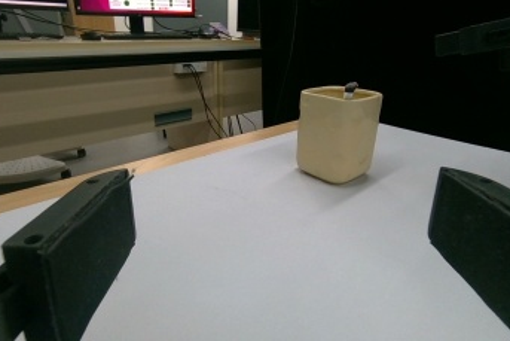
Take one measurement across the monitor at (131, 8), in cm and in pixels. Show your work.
Real size ~ 60.0 cm
Edge pixels: (75, 8), (195, 8)
Size in the image = 195 - 75 = 120 px
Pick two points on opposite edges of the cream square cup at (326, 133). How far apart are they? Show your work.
Real size ~ 9.7 cm
Edge pixels: (298, 131), (375, 138)
Size in the image = sqrt((375 - 298)**2 + (138 - 131)**2) = 77 px
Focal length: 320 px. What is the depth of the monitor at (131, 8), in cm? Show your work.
Distance from the camera = focal length * real size / size in the image = 320 * 60.0 / 120 = 160.0 cm
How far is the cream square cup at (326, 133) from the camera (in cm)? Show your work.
Distance from the camera = focal length * real size / size in the image = 320 * 9.7 / 77 = 40.3 cm
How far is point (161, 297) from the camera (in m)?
0.234
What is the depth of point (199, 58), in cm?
126.2
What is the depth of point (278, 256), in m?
0.278
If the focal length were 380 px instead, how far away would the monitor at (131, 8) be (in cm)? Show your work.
Distance from the camera = focal length * real size / size in the image = 380 * 60.0 / 120 = 190.0 cm
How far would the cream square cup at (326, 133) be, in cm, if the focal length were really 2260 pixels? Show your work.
Distance from the camera = focal length * real size / size in the image = 2260 * 9.7 / 77 = 284.7 cm
